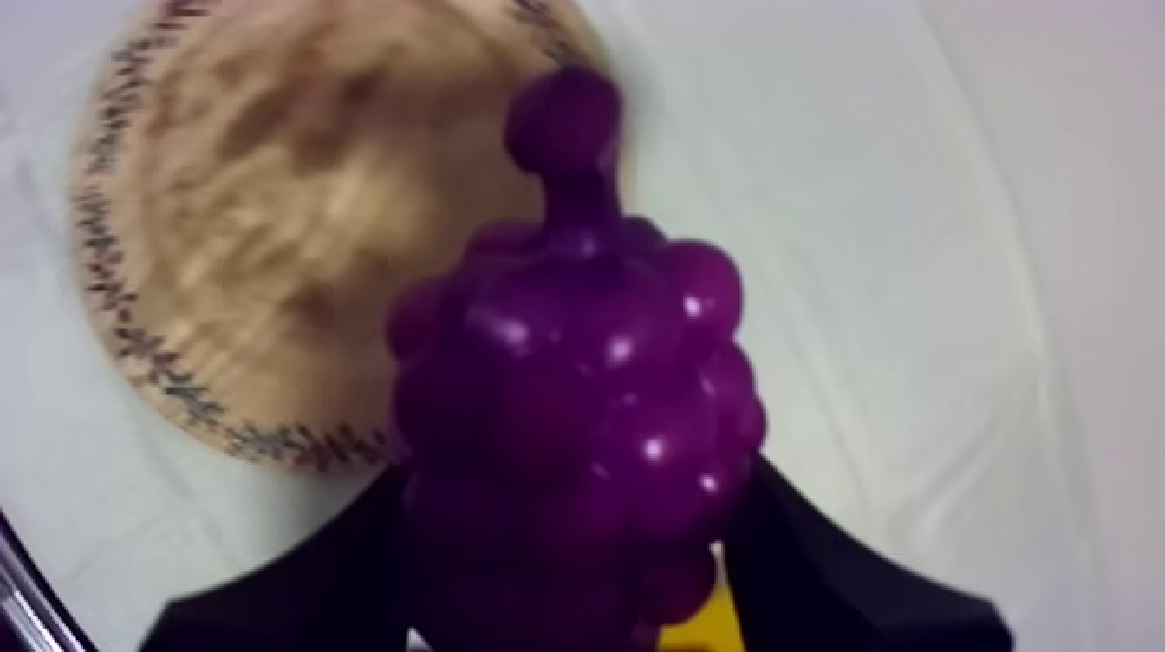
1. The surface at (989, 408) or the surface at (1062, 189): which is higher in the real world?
The surface at (1062, 189).
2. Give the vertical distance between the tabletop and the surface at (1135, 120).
1.3in.
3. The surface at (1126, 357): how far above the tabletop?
1.1in.
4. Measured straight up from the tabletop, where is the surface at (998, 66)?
0.8in.
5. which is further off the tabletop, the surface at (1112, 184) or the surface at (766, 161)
The surface at (1112, 184).
